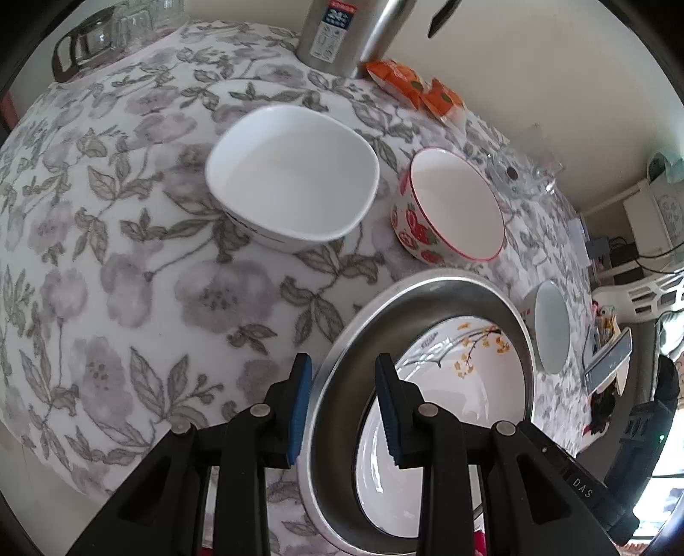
Out of pixel (327, 505) and pixel (257, 215), the one further from the camera is pixel (257, 215).
Pixel (462, 280) is at a depth of 17.4 cm.
Of pixel (475, 159) and pixel (148, 164), nearest the camera position is pixel (148, 164).
